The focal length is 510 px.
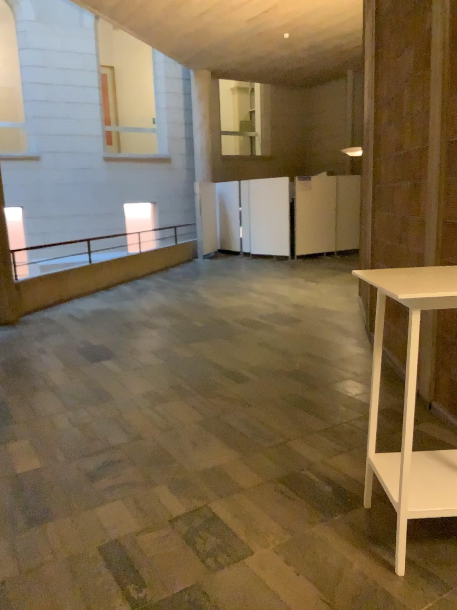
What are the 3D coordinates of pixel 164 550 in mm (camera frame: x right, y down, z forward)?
(-279, 1112, 2254)

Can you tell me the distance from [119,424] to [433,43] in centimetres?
323

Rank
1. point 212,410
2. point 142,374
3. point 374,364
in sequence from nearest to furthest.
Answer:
point 374,364
point 212,410
point 142,374

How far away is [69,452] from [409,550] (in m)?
2.01

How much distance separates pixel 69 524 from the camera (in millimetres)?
2465

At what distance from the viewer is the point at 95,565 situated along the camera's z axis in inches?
86.0

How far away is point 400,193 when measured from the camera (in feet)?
14.3

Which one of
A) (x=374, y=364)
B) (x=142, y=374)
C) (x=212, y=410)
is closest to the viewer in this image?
(x=374, y=364)

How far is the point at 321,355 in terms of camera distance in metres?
4.85

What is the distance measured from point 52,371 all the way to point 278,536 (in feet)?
9.91

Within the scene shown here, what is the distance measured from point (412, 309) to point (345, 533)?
1.14 meters

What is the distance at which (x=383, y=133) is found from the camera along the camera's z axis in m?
4.62

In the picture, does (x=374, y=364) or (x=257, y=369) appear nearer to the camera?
(x=374, y=364)

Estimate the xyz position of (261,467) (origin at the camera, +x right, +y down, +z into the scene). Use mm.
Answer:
(196, 960, 2908)

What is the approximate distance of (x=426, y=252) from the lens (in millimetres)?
3635

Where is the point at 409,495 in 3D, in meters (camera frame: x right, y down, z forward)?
(0.74, 0.81, 2.09)

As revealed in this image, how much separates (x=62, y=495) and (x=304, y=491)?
50.5 inches

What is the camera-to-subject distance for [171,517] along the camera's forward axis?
8.16ft

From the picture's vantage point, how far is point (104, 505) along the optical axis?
261 centimetres

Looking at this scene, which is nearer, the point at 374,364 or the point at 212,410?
the point at 374,364

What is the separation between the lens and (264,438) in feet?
10.7

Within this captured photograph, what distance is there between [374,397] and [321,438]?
93 cm
